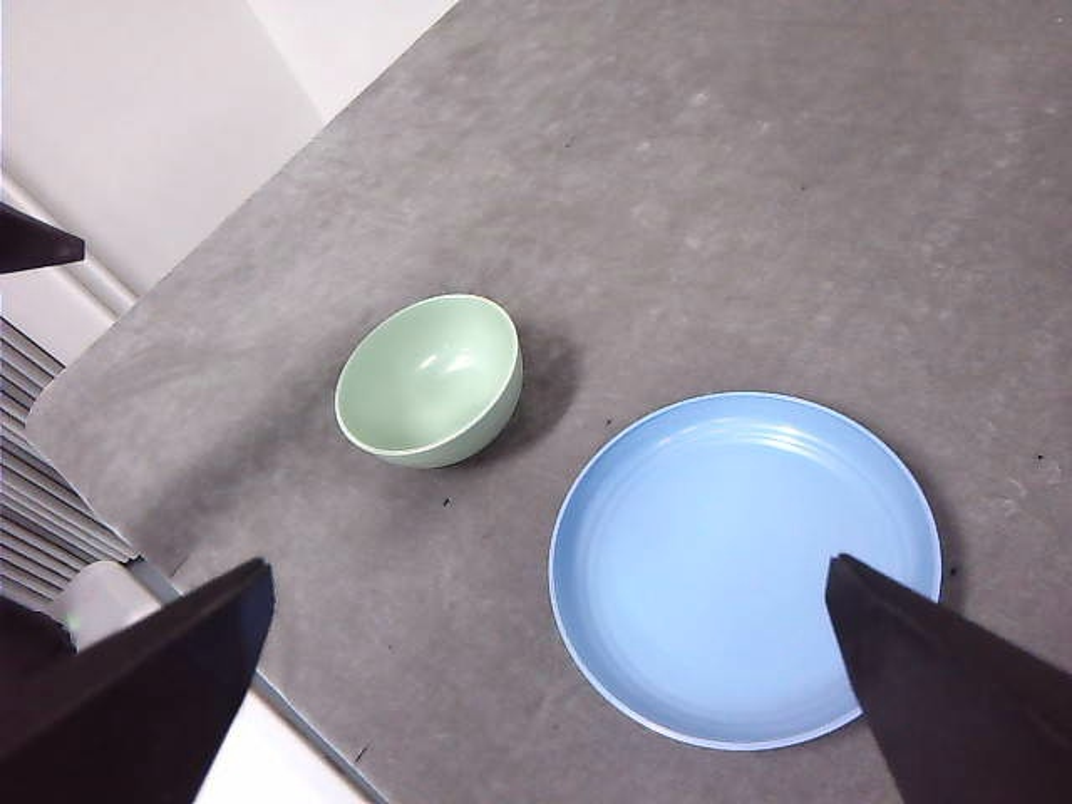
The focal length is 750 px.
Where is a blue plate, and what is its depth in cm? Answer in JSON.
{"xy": [700, 528], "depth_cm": 43.0}
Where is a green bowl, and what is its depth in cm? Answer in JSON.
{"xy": [429, 386], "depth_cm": 57.9}
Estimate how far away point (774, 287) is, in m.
0.52
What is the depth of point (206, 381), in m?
0.67
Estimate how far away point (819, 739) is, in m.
0.36
